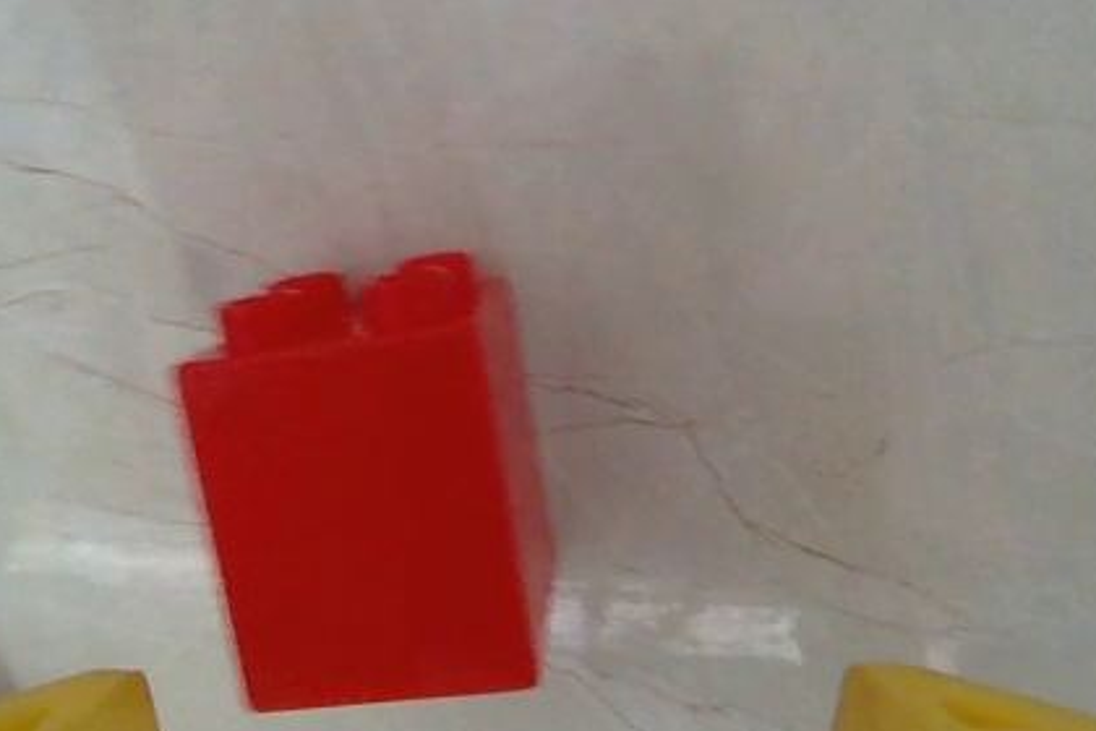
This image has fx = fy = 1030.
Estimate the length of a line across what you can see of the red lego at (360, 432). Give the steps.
Real span ~ 4.9 cm
Endpoints: (334, 275), (404, 697)
Apparent span = sqrt((404 - 334)**2 + (697 - 275)**2) = 428 px
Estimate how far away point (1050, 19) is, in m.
0.11
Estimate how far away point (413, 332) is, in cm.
10.1
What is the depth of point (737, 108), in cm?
12.0
